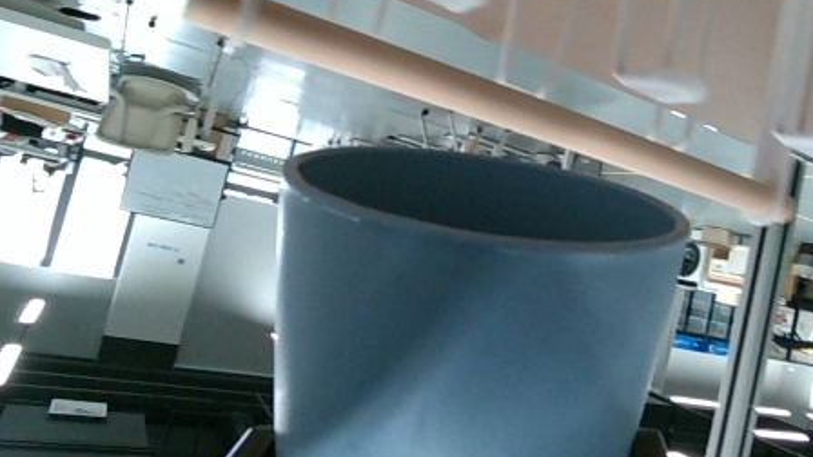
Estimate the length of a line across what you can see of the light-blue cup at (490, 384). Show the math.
True span ≈ 6.5 cm
Endpoints: (274, 378), (647, 389)
Span in the image = √((647 − 274)² + (389 − 378)²) = 373 px
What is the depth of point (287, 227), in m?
0.112
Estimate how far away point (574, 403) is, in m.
0.108
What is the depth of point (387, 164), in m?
0.150
